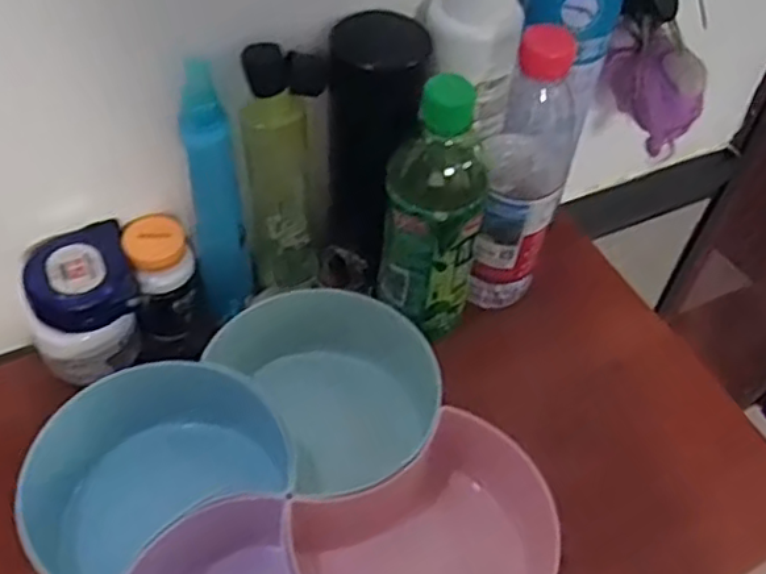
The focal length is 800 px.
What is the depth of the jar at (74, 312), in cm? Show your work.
Edge pixels: (61, 233), (104, 376)
True size ≈ 10.0 cm
Size in the image = √((104 − 61)² + (376 − 233)²) = 149 px
Distance from the camera = focal length × true size / size in the image = 800 × 10.0 / 149 = 53.7 cm
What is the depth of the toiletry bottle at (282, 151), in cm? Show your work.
Edge pixels: (274, 42), (268, 289)
True size ≈ 16.9 cm
Size in the image = √((274 − 268)² + (289 − 42)²) = 247 px
Distance from the camera = focal length × true size / size in the image = 800 × 16.9 / 247 = 54.7 cm
